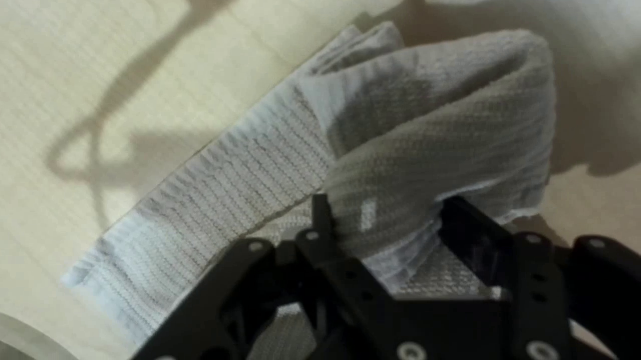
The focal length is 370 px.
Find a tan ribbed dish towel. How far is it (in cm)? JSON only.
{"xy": [397, 126], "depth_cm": 14.7}
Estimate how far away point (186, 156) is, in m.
0.184
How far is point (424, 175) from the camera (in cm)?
14.2
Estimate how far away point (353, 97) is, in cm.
15.1
